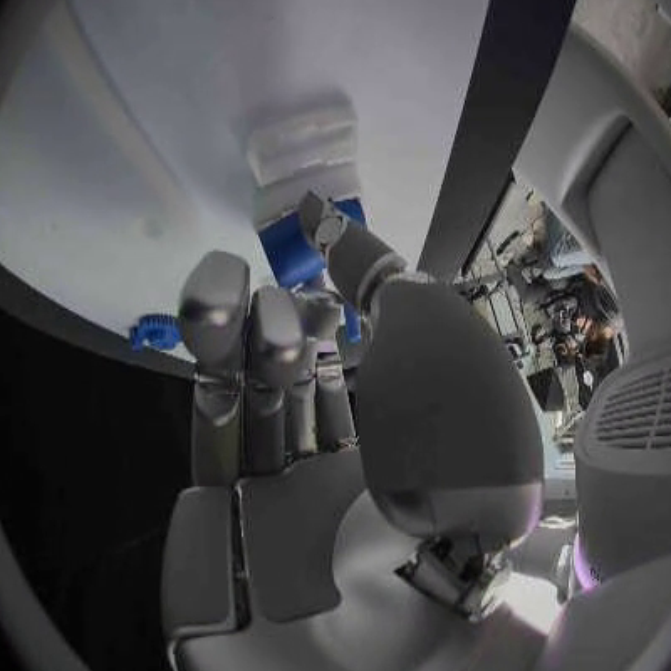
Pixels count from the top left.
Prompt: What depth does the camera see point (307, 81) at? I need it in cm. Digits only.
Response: 7.6

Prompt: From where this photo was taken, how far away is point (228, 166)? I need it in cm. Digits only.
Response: 10.5

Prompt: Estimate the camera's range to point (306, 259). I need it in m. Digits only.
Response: 0.127

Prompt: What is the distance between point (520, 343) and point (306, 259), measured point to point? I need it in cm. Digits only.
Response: 145.1

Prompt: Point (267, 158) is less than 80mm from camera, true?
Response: no

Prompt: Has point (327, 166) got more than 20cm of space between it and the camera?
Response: no

